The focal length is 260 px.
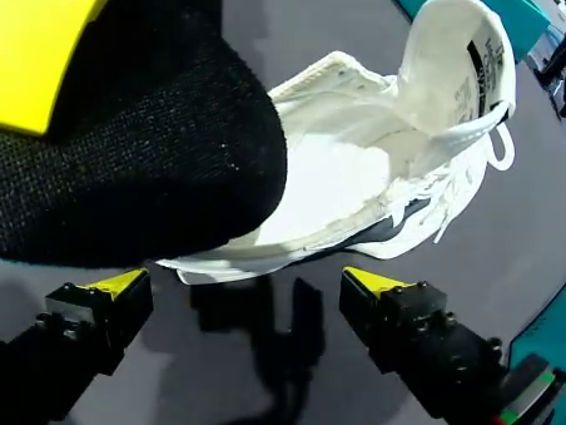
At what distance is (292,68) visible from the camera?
24.3cm

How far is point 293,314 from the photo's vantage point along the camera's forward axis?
0.621 feet

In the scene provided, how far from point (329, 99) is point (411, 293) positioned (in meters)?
0.10

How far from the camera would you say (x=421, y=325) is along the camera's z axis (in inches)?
2.61

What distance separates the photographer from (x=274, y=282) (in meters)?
0.19

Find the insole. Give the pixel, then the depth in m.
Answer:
(66, 129), 0.035 m

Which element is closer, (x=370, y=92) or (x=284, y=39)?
(x=370, y=92)

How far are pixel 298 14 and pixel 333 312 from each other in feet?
1.10

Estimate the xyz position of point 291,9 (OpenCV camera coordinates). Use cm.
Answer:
(2.0, -26.0, 27.1)

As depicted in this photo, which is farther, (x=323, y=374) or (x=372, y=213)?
(x=323, y=374)

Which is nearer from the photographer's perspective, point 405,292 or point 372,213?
point 405,292

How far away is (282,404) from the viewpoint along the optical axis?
0.17 metres

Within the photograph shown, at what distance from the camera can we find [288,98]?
0.12 m

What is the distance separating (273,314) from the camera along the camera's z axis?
0.19m

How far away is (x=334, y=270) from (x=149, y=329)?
0.493 ft

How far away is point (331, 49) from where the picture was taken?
0.26 m

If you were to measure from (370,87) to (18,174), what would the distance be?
0.14m

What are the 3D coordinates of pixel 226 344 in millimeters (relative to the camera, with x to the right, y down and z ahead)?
(-39, 100, 179)
